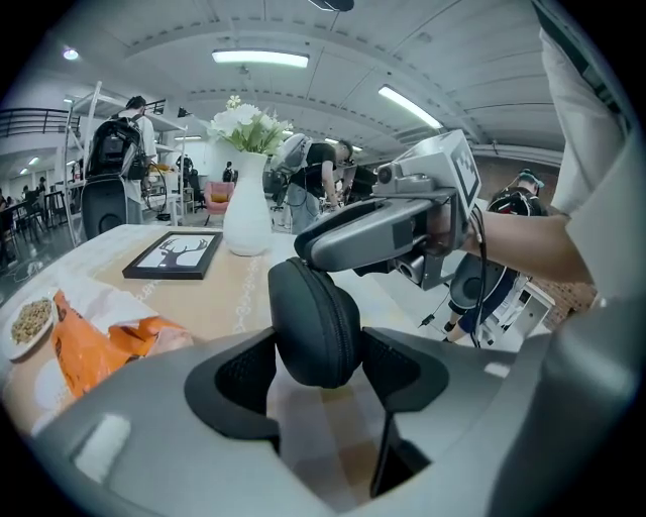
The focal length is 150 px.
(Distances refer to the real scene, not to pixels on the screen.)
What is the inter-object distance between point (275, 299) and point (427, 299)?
2.336 meters

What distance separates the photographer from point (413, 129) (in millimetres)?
2458

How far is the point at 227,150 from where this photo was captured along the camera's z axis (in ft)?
12.380

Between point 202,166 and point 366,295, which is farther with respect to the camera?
point 202,166

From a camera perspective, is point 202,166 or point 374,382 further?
point 202,166

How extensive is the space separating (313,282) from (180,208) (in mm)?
3762

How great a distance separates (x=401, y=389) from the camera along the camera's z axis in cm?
6.4

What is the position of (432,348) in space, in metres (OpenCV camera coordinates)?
(0.060, 0.049, 0.062)

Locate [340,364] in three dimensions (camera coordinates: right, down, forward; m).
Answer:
(0.014, 0.069, 0.085)

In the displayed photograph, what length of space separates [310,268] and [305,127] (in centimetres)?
520.8

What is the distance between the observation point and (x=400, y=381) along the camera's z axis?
66 millimetres

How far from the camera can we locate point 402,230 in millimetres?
101

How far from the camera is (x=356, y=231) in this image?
0.098 meters

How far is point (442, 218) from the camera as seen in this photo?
0.109 m

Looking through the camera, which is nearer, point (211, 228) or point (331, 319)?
point (331, 319)

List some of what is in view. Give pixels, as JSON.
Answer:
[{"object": "glasses case", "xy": [315, 320]}]

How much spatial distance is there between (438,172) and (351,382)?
20.9 cm

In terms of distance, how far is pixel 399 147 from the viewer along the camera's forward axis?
135.88 inches
